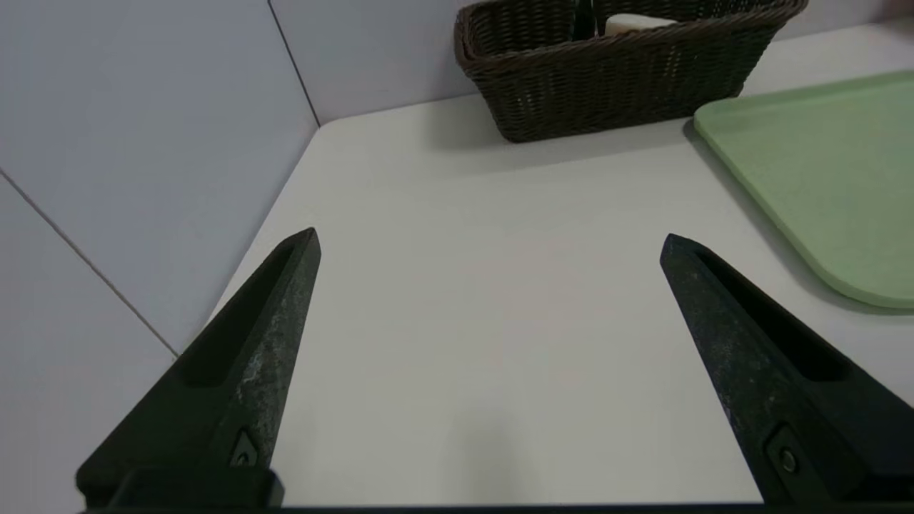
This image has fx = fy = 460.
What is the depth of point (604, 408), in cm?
24.7
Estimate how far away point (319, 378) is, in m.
0.30
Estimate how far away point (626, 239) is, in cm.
33.6
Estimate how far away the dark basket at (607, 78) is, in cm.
41.0
